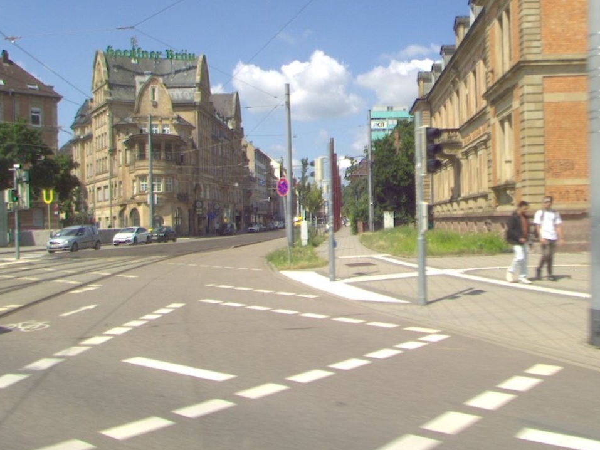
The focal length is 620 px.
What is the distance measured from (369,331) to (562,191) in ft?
50.0

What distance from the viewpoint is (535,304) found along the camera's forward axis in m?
10.4

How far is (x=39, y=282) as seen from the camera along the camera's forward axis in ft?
52.7

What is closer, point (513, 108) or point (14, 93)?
point (513, 108)

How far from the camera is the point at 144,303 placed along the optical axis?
11.7 m

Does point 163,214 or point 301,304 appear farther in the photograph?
point 163,214

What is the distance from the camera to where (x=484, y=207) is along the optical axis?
104ft

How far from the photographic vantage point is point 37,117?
74.6 meters

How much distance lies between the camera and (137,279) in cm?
1667

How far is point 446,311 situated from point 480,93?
24433 mm

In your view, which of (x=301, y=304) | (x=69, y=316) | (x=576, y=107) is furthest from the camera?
(x=576, y=107)

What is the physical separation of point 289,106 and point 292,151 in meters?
1.97

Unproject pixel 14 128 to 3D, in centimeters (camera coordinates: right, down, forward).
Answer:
(-2646, -863, 5909)

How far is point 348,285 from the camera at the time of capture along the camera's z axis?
1473 centimetres

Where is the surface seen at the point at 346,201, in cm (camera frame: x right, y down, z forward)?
(577, -276, 7491)

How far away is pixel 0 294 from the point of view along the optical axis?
42.9 ft

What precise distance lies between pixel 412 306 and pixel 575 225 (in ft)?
41.9

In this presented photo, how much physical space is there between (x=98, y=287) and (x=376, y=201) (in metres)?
56.3

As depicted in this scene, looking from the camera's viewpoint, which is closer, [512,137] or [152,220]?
[512,137]

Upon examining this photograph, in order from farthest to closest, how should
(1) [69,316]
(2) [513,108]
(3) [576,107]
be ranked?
(2) [513,108] → (3) [576,107] → (1) [69,316]

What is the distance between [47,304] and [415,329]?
22.1ft

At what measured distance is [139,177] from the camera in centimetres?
7760

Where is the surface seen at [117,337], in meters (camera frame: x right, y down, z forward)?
(-2.38, 1.42, 8.24)
